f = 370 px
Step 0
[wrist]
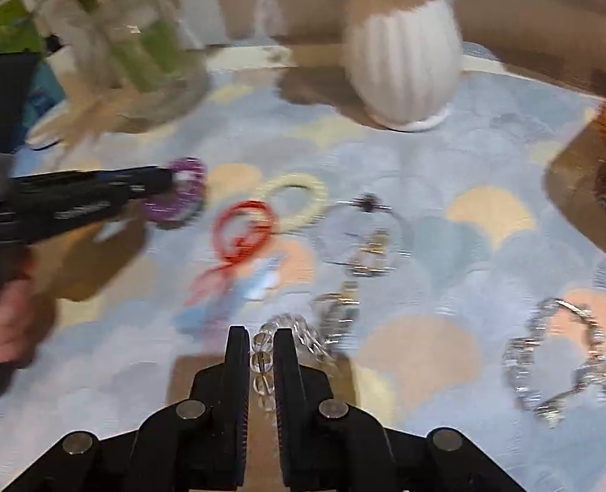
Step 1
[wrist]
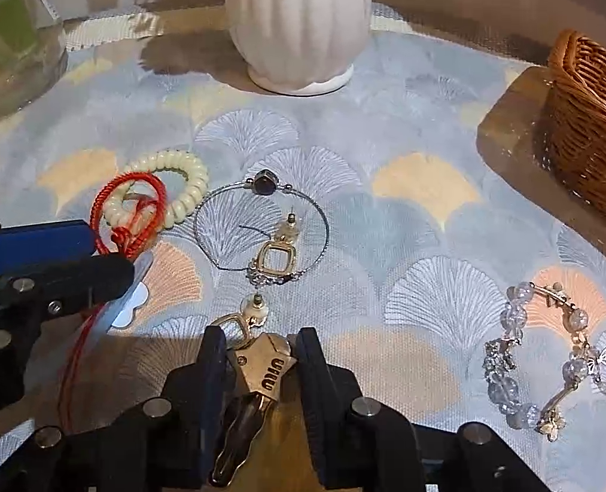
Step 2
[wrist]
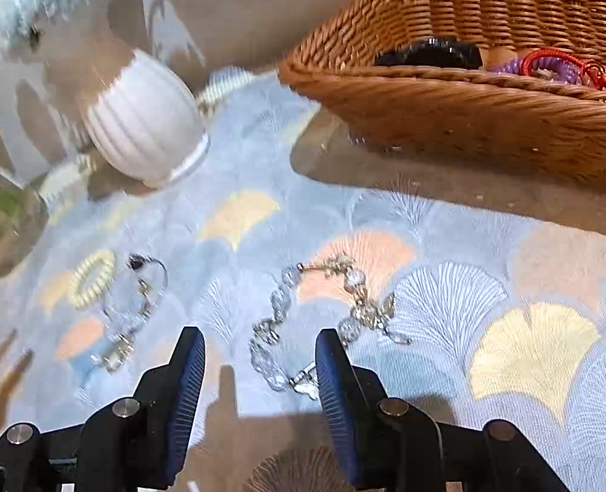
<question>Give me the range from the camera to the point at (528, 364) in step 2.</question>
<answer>11.4 cm.</answer>
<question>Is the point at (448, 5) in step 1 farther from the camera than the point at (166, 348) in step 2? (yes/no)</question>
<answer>Yes.</answer>
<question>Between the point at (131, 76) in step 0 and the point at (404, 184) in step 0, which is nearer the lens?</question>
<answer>The point at (404, 184) in step 0.</answer>
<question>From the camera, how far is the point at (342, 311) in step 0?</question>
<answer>19.4 cm.</answer>
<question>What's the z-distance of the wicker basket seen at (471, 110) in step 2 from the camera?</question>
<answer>13.3 cm.</answer>
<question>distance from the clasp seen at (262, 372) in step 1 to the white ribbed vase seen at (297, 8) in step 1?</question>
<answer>17.8 cm.</answer>
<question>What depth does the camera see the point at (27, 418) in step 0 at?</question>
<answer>17.6 cm.</answer>
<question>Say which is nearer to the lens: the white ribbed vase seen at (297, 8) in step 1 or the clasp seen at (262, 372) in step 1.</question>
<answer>The clasp.</answer>
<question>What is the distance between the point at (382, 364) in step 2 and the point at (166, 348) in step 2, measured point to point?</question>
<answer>11.8 cm.</answer>
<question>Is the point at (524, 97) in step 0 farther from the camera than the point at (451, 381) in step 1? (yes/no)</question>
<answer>Yes.</answer>
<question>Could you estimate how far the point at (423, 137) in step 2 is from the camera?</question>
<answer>18.3 cm.</answer>
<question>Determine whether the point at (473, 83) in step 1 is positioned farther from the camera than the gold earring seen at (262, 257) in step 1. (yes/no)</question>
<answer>Yes.</answer>
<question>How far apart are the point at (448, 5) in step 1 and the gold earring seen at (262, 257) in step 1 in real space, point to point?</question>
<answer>31.8 cm.</answer>
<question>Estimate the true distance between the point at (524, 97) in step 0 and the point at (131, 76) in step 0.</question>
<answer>39.5 cm.</answer>
